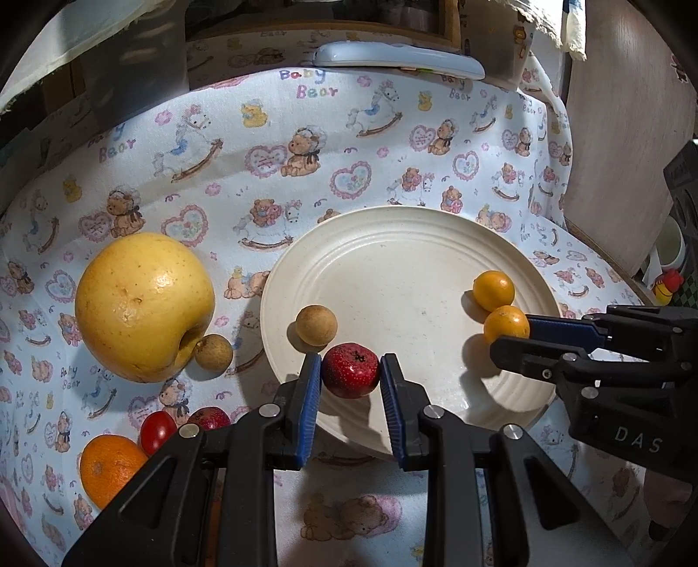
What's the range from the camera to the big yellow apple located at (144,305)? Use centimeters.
It's roughly 9.6 cm from the lens.
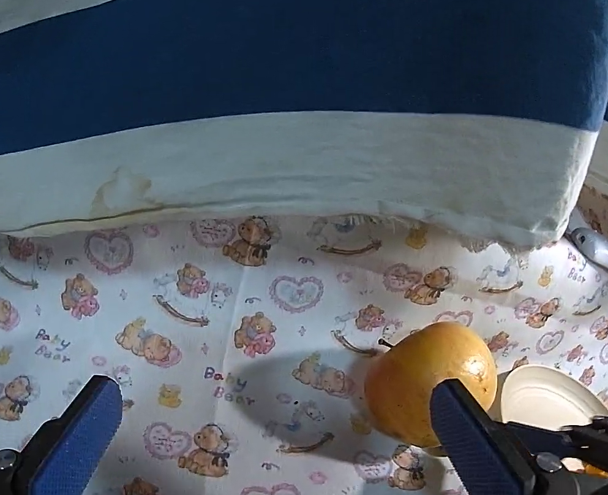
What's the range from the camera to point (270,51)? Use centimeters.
It's roughly 13.7 cm from the lens.
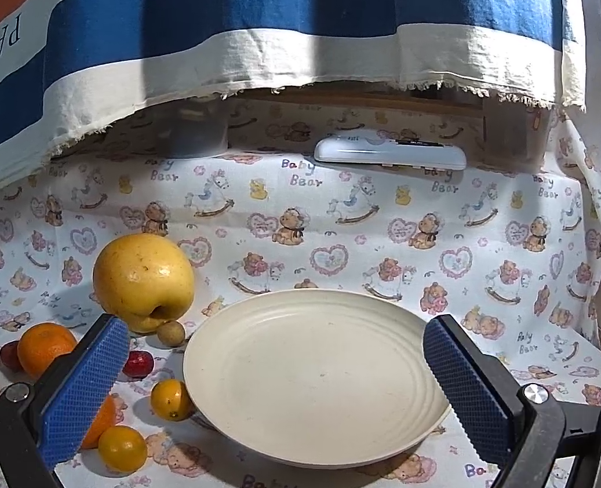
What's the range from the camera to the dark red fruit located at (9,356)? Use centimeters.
It's roughly 20.2 cm from the lens.
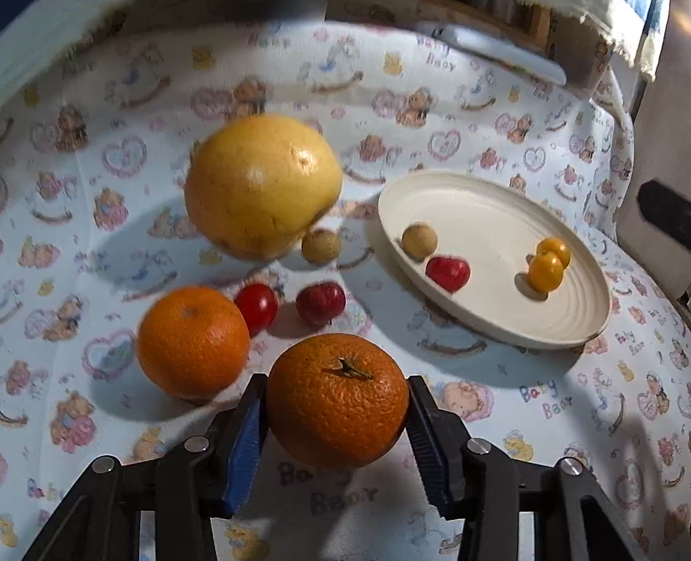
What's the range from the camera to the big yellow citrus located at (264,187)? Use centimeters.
It's roughly 15.1 cm from the lens.
